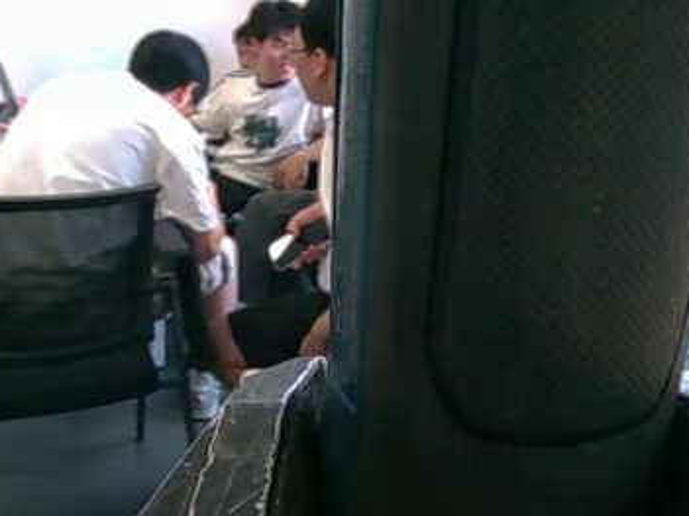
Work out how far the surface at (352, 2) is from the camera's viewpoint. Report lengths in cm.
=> 6.3 cm
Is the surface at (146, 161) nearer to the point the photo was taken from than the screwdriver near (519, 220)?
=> no
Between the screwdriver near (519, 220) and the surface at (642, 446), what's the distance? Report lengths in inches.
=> 1.1 in
